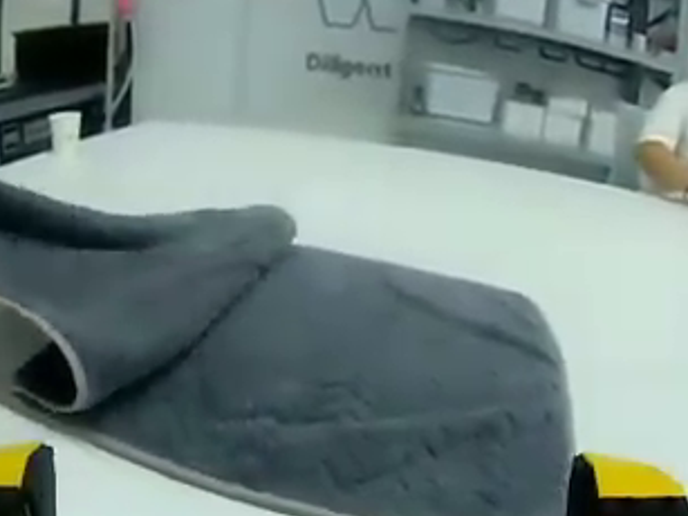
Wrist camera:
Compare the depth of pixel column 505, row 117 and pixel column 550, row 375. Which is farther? Pixel column 505, row 117.
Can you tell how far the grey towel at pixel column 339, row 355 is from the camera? 1.2 feet.
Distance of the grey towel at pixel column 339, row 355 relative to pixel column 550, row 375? 0.6 feet.
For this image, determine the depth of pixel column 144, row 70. 8.9 feet.
